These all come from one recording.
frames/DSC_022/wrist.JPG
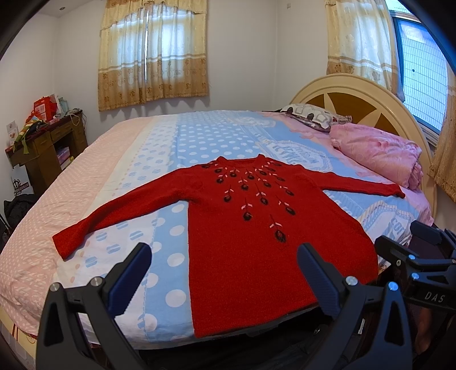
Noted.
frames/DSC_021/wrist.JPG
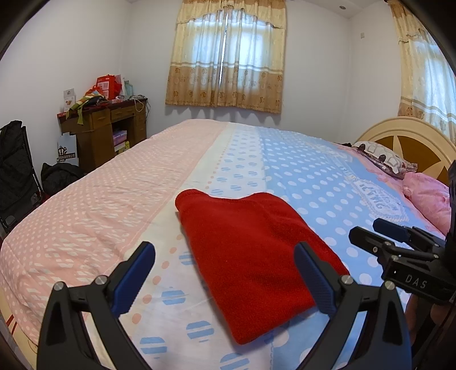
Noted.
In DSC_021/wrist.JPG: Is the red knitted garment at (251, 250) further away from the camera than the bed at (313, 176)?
No.
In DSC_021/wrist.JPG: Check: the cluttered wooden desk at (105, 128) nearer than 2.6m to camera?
Yes.
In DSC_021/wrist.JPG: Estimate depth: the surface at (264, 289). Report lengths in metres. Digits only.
0.161
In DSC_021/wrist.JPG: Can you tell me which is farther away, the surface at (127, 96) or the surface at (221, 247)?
surface at (127, 96)
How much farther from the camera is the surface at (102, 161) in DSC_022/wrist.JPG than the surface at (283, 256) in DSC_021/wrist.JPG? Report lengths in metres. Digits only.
0.412
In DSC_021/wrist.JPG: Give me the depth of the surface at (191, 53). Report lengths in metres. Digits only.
1.652
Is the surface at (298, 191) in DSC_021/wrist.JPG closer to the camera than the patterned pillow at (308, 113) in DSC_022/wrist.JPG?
Yes.
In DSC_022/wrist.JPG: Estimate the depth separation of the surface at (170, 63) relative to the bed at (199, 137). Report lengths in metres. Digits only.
0.832
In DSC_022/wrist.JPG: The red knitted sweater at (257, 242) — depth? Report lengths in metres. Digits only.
0.293
